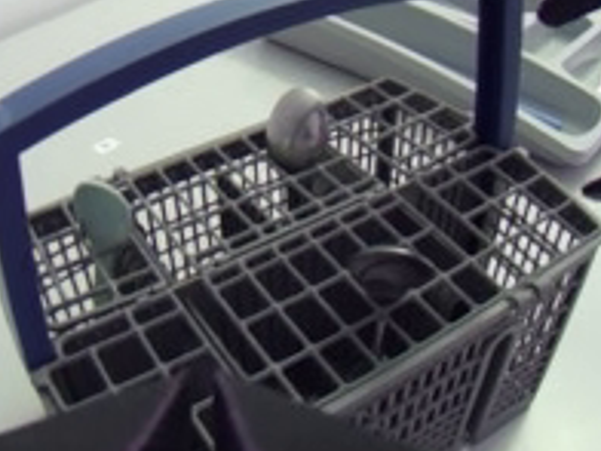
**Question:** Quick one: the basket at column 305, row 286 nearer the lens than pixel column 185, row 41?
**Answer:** no

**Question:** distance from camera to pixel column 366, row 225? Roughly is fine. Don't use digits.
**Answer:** twenty-seven centimetres

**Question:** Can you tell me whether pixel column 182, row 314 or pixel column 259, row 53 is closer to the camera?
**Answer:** pixel column 182, row 314

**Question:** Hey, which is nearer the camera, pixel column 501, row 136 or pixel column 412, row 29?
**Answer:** pixel column 501, row 136

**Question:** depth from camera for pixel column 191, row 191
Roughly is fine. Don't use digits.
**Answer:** twenty-nine centimetres

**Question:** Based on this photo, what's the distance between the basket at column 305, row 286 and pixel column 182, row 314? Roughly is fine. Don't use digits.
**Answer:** four centimetres

